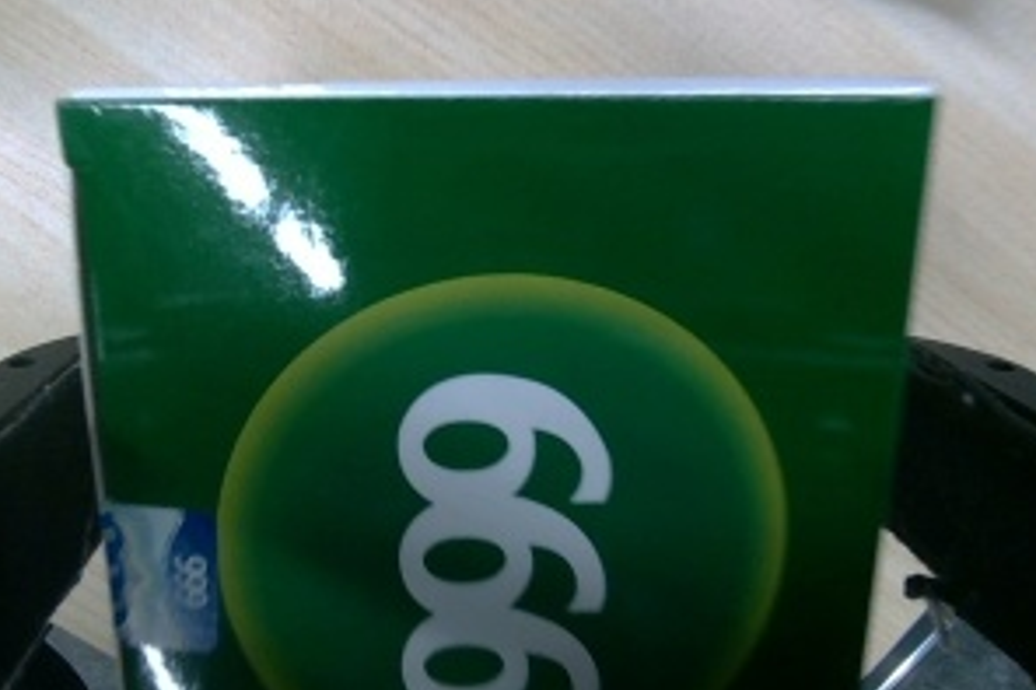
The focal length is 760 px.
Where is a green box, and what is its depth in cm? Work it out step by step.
Position in the image: (495, 320)
Edges: (92, 401), (897, 401)
Apparent size = 897 − 92 = 805 px
True size ≈ 6.7 cm
Distance = focal length × true size / apparent size = 760 × 6.7 / 805 = 6.3 cm
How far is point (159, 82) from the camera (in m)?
0.14
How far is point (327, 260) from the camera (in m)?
0.07
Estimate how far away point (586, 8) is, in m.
0.13
